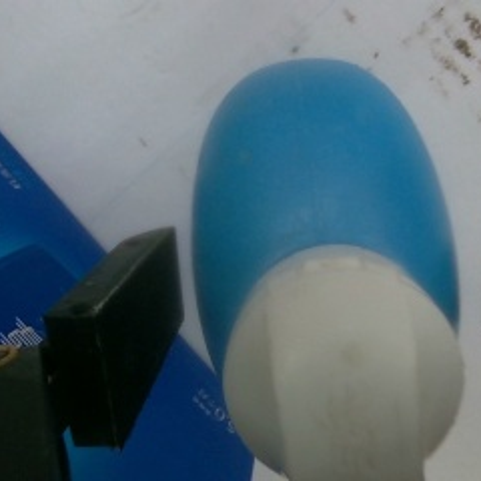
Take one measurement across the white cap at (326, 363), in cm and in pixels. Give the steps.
Physical span ≈ 2.5 cm
Opposite edges: (225, 363), (461, 363)
Apparent span = 461 - 225 = 236 px
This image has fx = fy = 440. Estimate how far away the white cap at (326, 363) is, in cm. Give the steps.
Depth = focal length × physical span / apparent span = 440 × 2.5 / 236 = 4.7 cm
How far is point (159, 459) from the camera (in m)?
0.178
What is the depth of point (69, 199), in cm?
24.1
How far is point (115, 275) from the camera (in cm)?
8.0
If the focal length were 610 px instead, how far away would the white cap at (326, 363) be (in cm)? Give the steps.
Depth = focal length × physical span / apparent span = 610 × 2.5 / 236 = 6.5 cm
